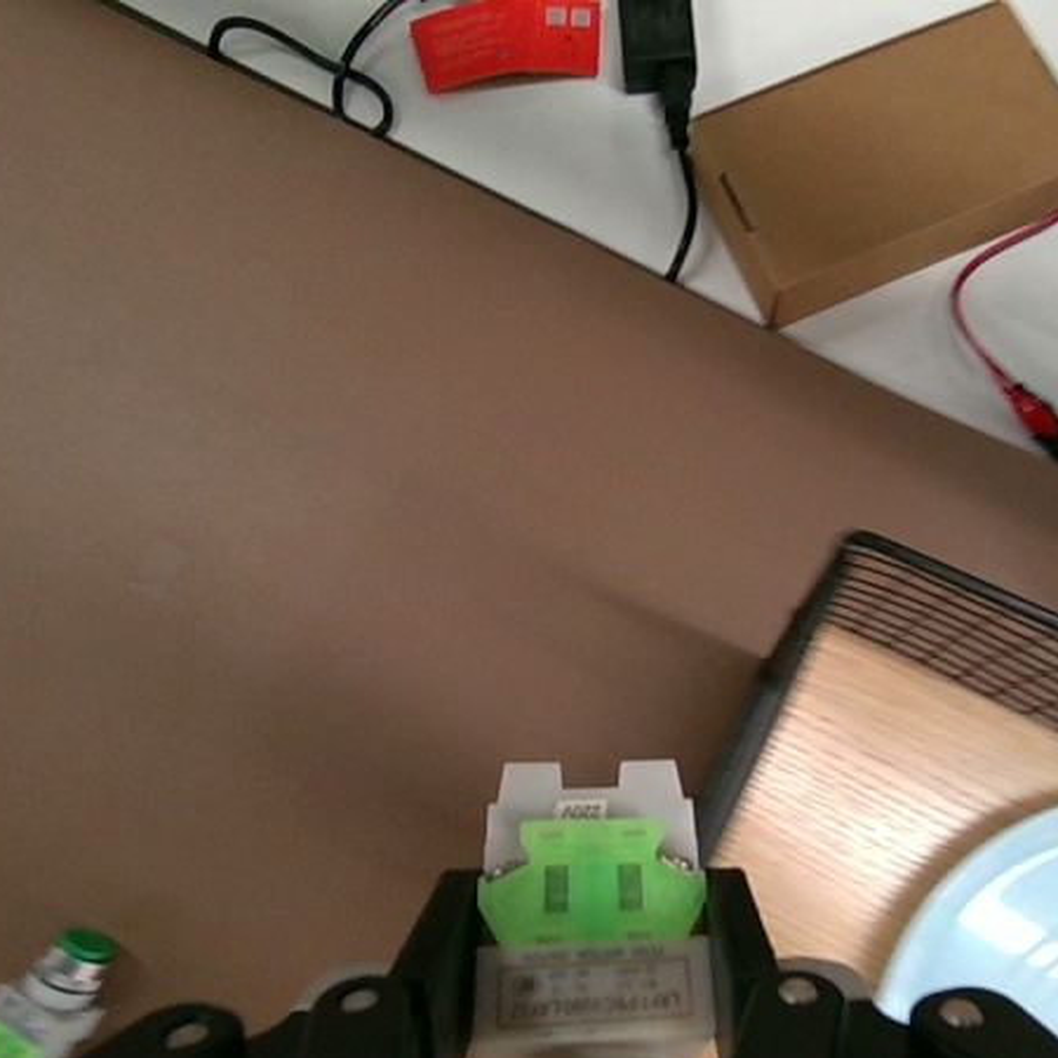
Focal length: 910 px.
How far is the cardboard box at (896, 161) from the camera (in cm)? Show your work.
True size ≈ 12.3 cm
Endpoints: (852, 58), (939, 261)
Size in the image = √((939 - 852)² + (261 - 58)²) = 221 px
Distance from the camera = focal length · true size / size in the image = 910 · 12.3 / 221 = 50.6 cm
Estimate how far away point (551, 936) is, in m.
0.137
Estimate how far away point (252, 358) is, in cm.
52.3
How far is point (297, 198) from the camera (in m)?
0.545
